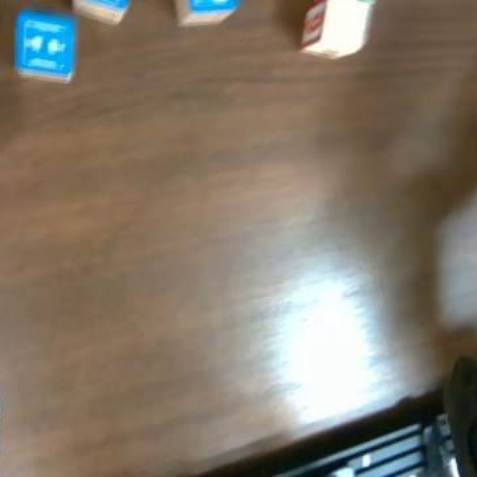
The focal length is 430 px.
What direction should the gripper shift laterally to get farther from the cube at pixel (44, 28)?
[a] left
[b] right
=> b
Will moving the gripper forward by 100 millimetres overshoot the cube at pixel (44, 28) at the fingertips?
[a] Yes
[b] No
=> b
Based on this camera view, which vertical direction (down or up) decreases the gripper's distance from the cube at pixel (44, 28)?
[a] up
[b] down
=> a
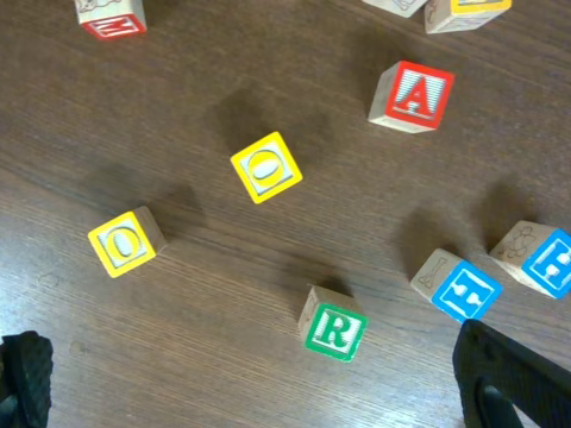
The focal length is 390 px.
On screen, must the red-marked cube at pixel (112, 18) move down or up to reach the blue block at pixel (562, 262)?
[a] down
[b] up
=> a
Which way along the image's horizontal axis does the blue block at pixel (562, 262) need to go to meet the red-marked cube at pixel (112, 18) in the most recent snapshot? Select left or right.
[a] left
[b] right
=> a
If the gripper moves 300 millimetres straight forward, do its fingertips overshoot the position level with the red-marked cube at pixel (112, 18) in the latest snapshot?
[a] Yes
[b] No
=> a
